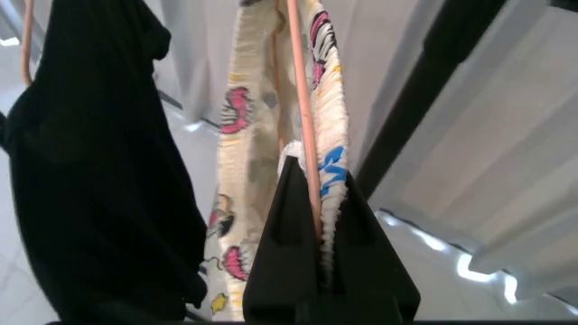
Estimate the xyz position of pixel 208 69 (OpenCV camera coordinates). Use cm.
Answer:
(-34.3, -41.5, 129.8)

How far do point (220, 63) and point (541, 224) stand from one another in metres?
1.304

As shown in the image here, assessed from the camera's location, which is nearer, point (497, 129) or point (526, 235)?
point (497, 129)

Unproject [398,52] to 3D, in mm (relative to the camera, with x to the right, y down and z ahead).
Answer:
(314, -303, 802)

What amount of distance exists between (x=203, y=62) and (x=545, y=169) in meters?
1.270

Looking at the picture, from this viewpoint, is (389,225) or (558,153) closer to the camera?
(558,153)

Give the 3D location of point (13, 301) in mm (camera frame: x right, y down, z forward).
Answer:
(-904, 465, 964)

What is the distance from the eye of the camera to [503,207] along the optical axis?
968 mm

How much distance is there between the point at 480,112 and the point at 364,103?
336 millimetres

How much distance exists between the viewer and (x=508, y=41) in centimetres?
64.2

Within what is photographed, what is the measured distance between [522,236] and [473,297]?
0.328 metres

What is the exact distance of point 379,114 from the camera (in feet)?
3.098

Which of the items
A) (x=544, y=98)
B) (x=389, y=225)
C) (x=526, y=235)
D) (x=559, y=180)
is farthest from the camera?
(x=389, y=225)

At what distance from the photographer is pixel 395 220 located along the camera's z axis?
4.198 feet

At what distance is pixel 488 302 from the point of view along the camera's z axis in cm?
112.7

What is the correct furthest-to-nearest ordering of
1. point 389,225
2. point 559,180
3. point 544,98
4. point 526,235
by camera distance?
1. point 389,225
2. point 526,235
3. point 559,180
4. point 544,98

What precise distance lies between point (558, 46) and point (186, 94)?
129.5cm

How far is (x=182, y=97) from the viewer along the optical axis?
4.510ft

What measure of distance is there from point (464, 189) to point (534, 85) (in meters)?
0.419

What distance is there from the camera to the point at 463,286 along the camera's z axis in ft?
3.786

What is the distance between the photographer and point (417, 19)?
0.722 m

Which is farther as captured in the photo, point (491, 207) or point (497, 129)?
point (491, 207)

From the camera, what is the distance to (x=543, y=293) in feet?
3.446
